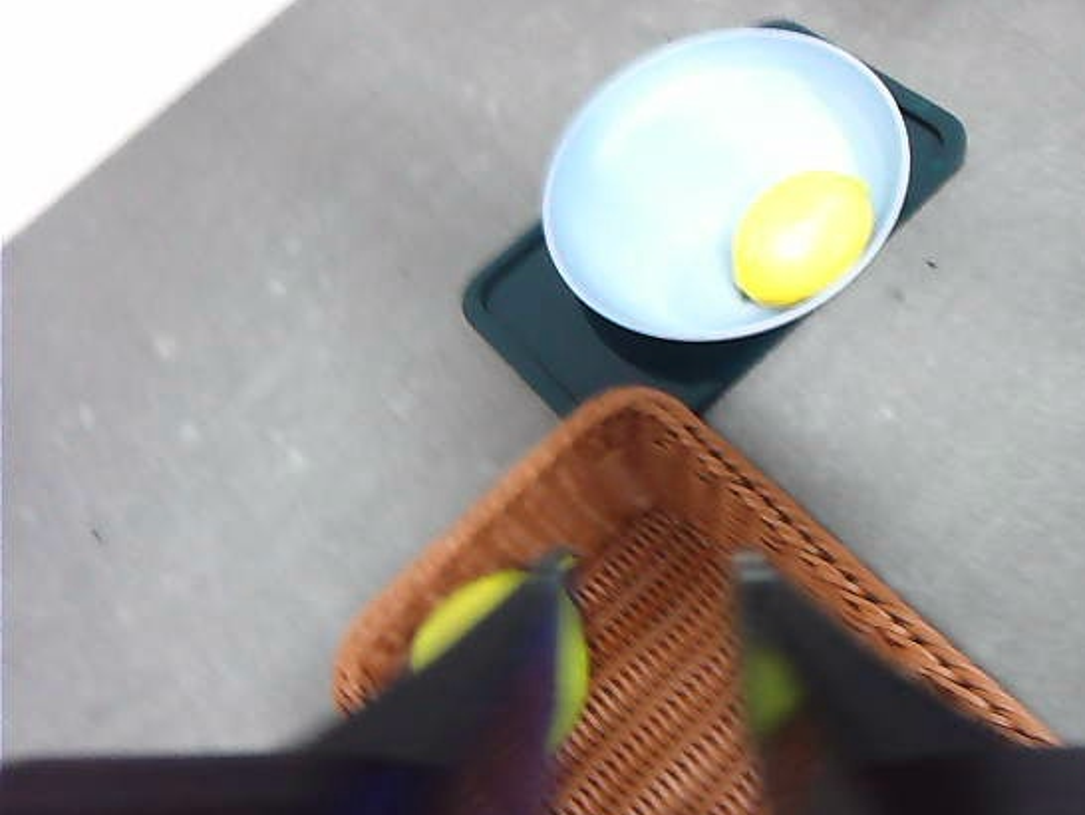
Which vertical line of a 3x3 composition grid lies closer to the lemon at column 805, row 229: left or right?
right
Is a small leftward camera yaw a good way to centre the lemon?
no
